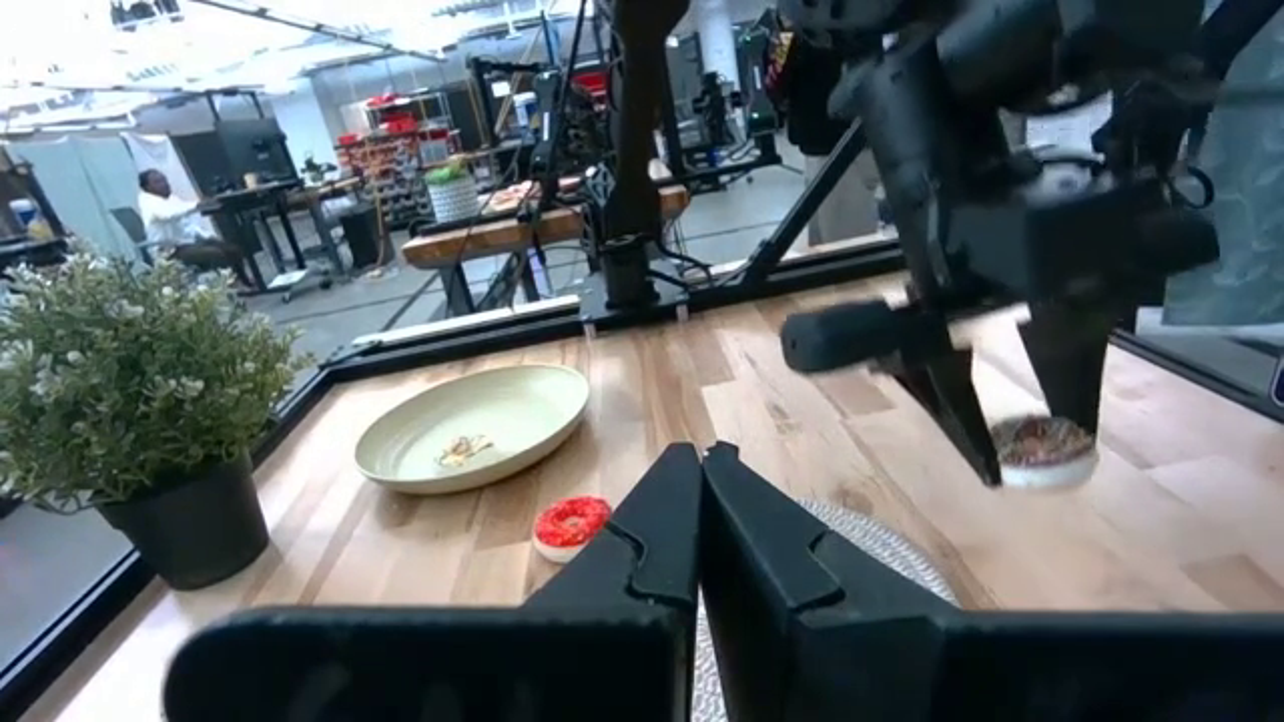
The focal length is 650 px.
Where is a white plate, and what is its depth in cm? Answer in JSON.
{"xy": [514, 404], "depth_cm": 62.3}
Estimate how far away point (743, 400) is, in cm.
54.6
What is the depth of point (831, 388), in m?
0.540
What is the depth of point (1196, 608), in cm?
26.8
